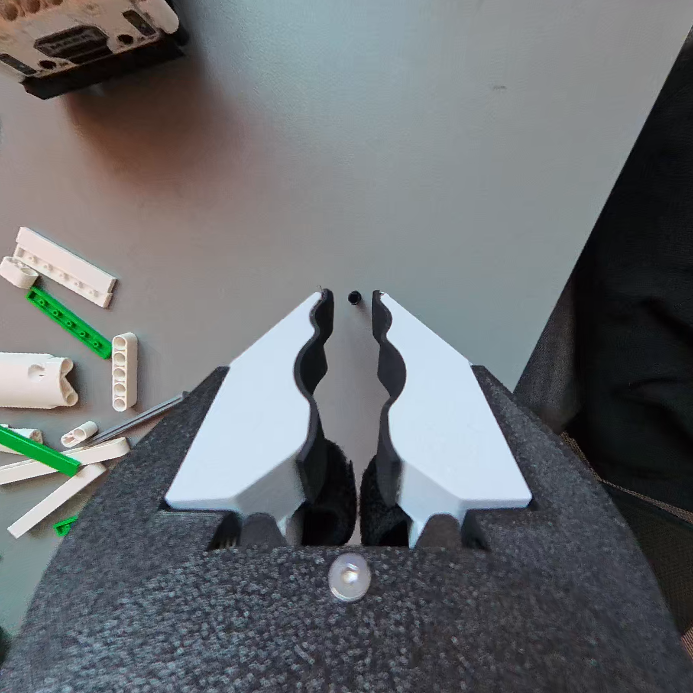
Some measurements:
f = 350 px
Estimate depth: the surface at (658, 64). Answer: I'd estimate 13 cm.
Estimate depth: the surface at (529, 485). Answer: I'd estimate 7 cm.
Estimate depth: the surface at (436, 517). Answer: I'd estimate 6 cm.
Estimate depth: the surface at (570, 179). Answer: I'd estimate 14 cm.
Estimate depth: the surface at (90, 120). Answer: I'd estimate 16 cm.
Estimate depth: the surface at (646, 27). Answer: I'd estimate 13 cm.
